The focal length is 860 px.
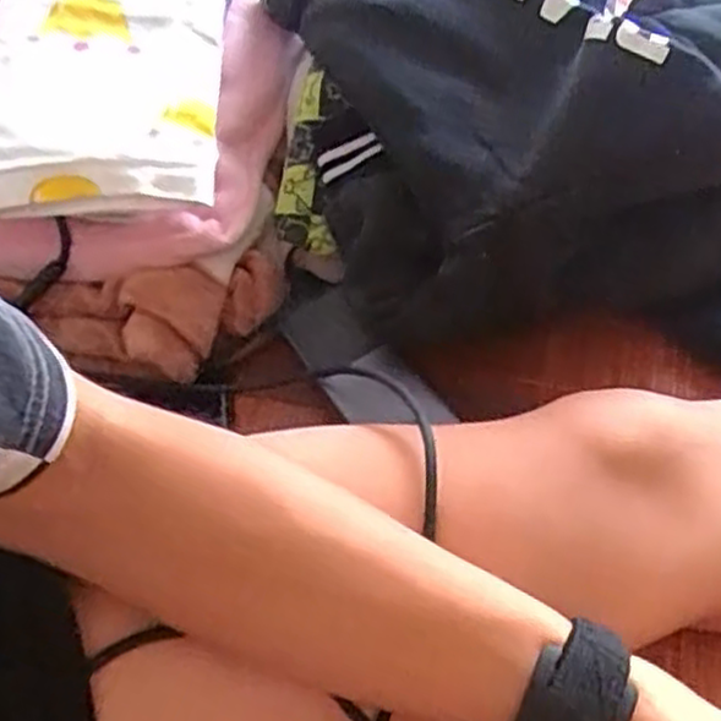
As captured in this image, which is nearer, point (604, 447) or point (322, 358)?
point (604, 447)

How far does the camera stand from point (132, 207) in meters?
0.489

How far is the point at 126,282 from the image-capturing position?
0.505m

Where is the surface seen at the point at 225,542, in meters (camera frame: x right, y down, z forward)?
(-0.047, 0.065, 0.322)

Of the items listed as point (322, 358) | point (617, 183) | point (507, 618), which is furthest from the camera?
point (322, 358)

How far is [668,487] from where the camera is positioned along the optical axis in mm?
372

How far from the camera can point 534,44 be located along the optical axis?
48.3cm

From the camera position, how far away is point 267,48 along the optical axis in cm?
59.8

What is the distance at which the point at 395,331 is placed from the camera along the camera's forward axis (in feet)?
1.611

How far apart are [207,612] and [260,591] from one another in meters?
0.024

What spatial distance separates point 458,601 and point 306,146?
31.6cm

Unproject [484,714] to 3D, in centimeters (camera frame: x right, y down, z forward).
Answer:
(4.5, 12.7, 31.7)

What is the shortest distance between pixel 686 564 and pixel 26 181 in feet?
1.259

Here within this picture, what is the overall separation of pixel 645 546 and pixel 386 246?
0.221 metres

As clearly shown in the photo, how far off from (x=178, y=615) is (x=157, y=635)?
0.030m

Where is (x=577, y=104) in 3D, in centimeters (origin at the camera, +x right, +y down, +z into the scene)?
(11.9, -14.0, 45.6)

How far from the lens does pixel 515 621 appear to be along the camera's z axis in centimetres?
30.7

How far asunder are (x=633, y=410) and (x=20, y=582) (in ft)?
0.895

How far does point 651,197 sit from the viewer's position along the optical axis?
1.526ft

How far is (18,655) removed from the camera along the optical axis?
359mm

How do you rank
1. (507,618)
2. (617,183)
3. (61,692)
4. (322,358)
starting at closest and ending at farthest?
1. (507,618)
2. (61,692)
3. (617,183)
4. (322,358)

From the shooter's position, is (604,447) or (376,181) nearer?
(604,447)

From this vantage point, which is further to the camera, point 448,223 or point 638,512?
point 448,223
